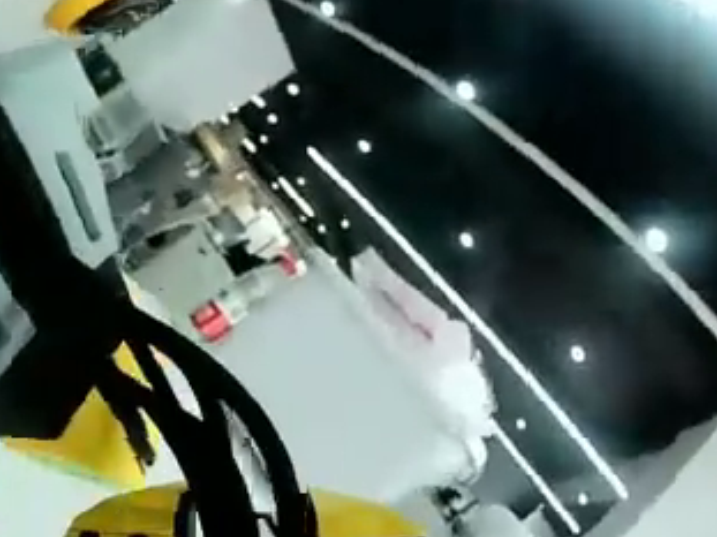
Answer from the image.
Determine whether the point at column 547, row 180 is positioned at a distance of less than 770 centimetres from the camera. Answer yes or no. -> yes
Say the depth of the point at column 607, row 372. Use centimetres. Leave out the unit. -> 363.4
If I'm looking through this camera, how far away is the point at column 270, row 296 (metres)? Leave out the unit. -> 0.757
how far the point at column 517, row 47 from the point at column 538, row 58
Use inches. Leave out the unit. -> 6.2
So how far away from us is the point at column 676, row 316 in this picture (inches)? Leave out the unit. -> 104.4
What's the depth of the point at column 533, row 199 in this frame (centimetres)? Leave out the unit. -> 334.2
